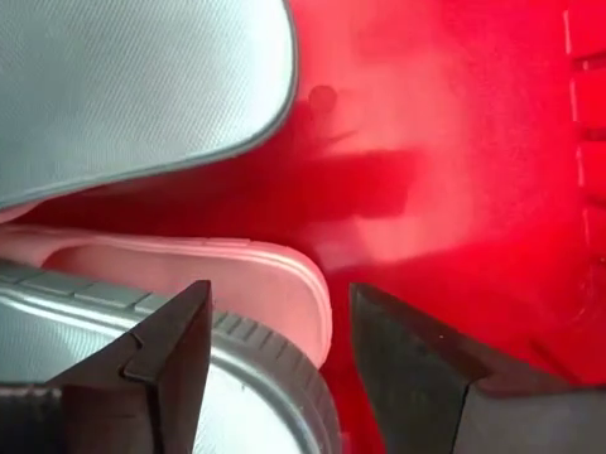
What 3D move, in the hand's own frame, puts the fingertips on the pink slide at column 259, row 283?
left 0.6 cm / down 3.5 cm / forward 8.0 cm
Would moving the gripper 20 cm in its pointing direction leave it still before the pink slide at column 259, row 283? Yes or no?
no
